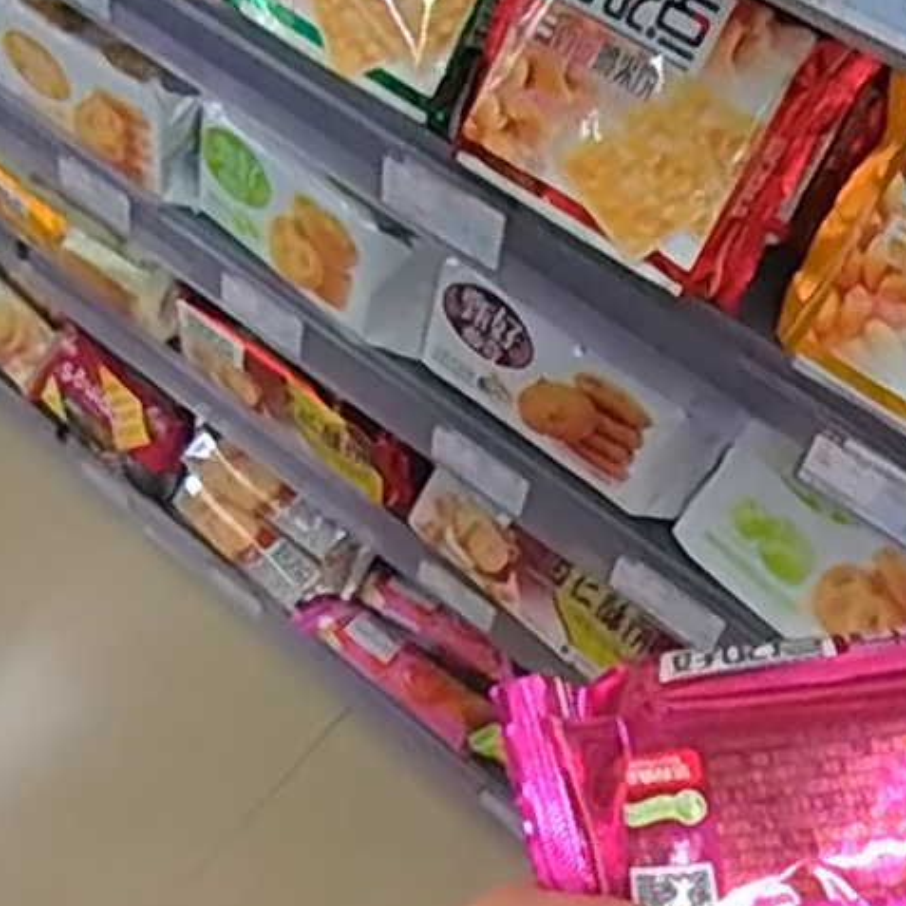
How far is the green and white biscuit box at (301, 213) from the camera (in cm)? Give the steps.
Edge pixels: (197, 145), (425, 317)
Real size ~ 18.2 cm
Apparent size = sqrt((425 - 197)**2 + (317 - 145)**2) = 286 px
Focal length ~ 1250 px
Depth = focal length * real size / apparent size = 1250 * 18.2 / 286 = 79.5 cm
